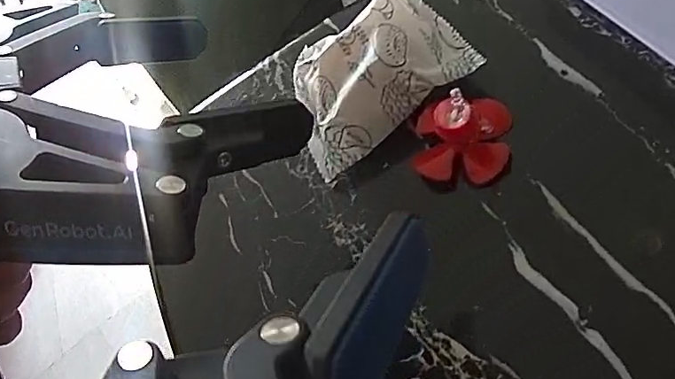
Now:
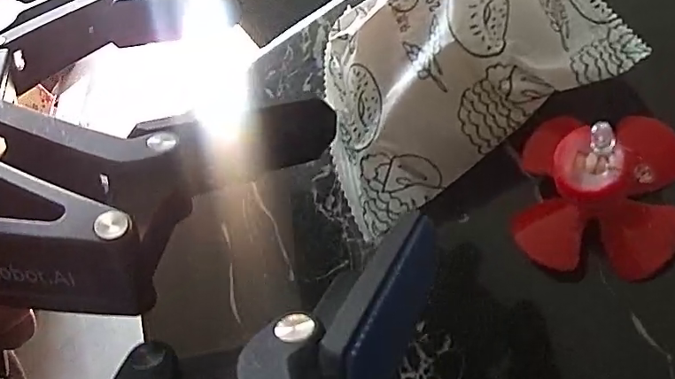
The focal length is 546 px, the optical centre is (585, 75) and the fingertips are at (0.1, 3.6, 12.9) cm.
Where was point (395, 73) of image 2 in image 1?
[344, 79]
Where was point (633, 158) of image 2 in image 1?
[478, 115]
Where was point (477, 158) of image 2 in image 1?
[392, 128]
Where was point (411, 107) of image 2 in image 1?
[354, 97]
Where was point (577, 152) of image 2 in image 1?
[445, 112]
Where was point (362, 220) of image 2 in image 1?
[325, 169]
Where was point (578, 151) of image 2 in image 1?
[446, 111]
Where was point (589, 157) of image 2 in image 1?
[452, 113]
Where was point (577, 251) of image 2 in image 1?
[450, 170]
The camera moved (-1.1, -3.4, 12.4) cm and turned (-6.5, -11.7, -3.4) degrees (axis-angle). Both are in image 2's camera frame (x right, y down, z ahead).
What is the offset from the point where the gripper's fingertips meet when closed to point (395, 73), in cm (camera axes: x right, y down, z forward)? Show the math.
In image 1: (344, 79)
Lens distortion: too large to triangulate
Estimated depth ~ 15.6 cm
Right of the camera ~ -5.7 cm
Down from the camera ~ -0.1 cm
From the fingertips = (right, down, depth) - fingertips = (-5.7, -0.1, 15.6) - (0.1, 3.6, 12.9) = (-5.8, -3.7, 2.7) cm
Between the fingers? no
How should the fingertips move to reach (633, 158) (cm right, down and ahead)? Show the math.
In image 1: (478, 115)
Lens distortion: small
With the camera's turn undone = (478, 115) rotated by (6.5, 11.7, 3.4) degrees = (591, 50)
Disparity in y = 50 - 158 = -108 px
Pixels from centre = 50 - 75 = -25 px
Depth = (focal length * move down - pixels from centre * move ahead) / disparity = (546 * (-3.4) - (-25) * 12.4) / (-108) = (-1856.4 - (-310)) / (-108) = -1546.4 / (-108) = 14.3 cm
Right of the camera = (x - centre x) * depth / focal length = (633 - 585) * 14.3 / 546 = 1.3 cm
Down from the camera = (y - centre y) * depth / focal length = (158 - 75) * 14.3 / 546 = 2.2 cm
From the fingertips = (right, down, depth) - fingertips = (1.3, 2.2, 14.3) - (0.1, 3.6, 12.9) = (1.2, -1.4, 1.4) cm
Between the fingers? no
